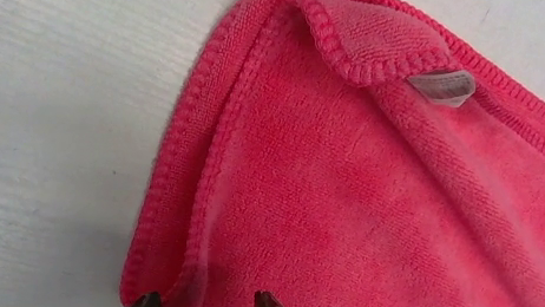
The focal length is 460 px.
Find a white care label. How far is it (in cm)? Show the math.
Position in the image: (445, 87)
Edge pixels: (419, 91), (475, 87)
Apparent size = √((475 - 419)² + (91 - 87)²) = 56 px
Actual size ≈ 1.7 cm
Depth = focal length × actual size / apparent size = 460 × 1.7 / 56 = 14.0 cm
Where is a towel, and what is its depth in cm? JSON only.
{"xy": [353, 168], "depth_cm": 16.4}
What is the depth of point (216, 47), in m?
0.143
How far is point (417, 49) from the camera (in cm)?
12.2
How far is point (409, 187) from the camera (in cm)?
17.5
